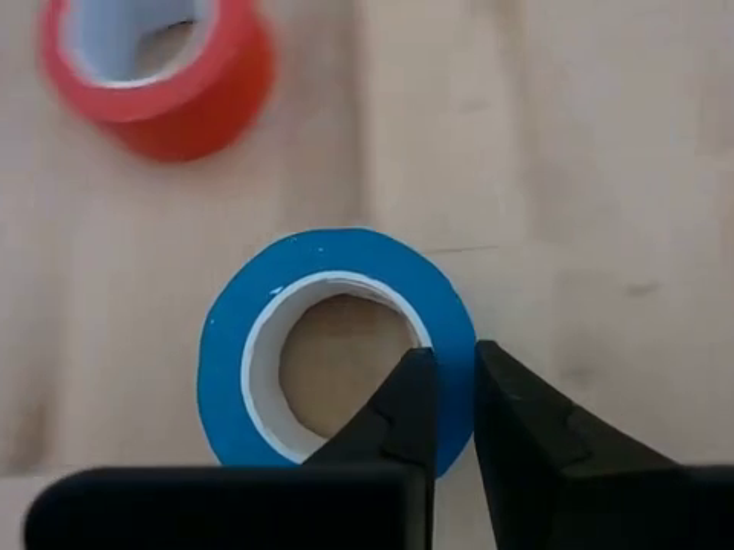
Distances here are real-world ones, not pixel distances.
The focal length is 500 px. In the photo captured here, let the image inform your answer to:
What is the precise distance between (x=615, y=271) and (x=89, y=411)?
119 mm

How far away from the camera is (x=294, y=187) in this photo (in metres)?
0.11

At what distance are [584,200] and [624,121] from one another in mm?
21

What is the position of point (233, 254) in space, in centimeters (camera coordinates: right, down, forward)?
(-3.0, -0.5, 11.3)

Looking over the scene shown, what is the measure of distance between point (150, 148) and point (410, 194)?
2.37 inches

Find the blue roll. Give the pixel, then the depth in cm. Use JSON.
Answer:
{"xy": [332, 352], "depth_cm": 11.4}

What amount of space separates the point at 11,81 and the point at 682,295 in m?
0.16

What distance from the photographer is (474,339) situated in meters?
0.10

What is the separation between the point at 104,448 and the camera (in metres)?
0.11

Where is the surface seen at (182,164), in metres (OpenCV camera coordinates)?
(-0.042, -0.025, 0.117)

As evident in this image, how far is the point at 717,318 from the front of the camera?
0.336 ft

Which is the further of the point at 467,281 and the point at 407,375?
the point at 467,281

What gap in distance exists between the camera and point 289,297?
4.20 inches

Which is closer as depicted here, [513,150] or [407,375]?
[407,375]

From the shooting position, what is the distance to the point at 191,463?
111 mm

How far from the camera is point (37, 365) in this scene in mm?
114

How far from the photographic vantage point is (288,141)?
11.5 centimetres
